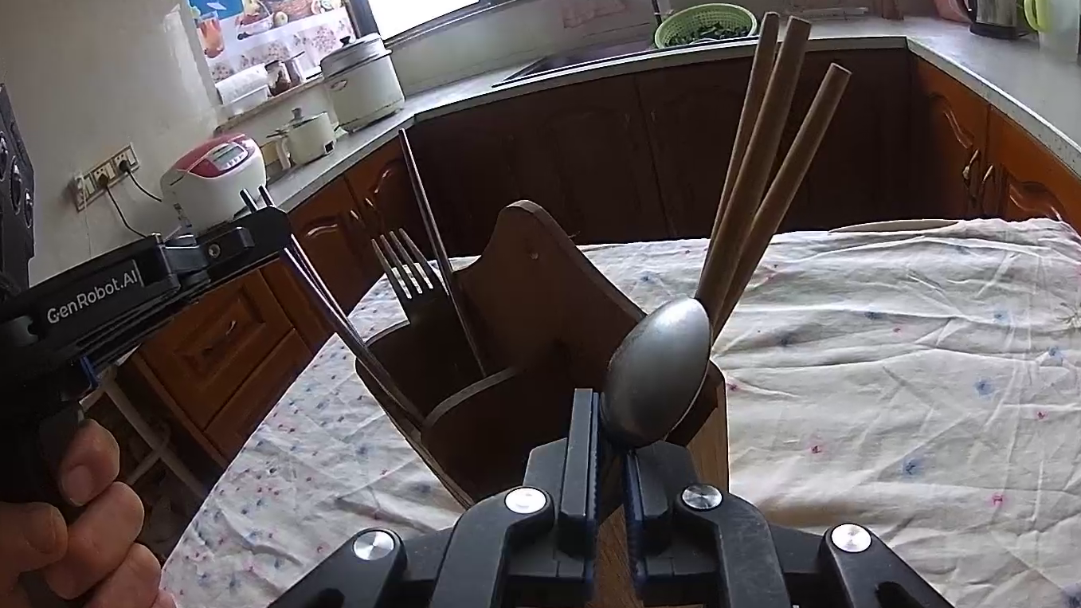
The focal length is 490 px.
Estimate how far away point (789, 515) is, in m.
0.22
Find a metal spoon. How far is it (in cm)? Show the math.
Location: (656, 371)
Edge pixels: (614, 438), (702, 306)
Size in the image = sqrt((702 - 614)^2 + (438 - 306)^2) = 159 px
Actual size: about 3.4 cm
Depth = focal length * actual size / size in the image = 490 * 3.4 / 159 = 10.5 cm
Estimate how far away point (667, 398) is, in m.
0.10
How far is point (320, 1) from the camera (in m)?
1.73
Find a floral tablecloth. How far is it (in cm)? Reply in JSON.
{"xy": [906, 367], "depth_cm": 27.0}
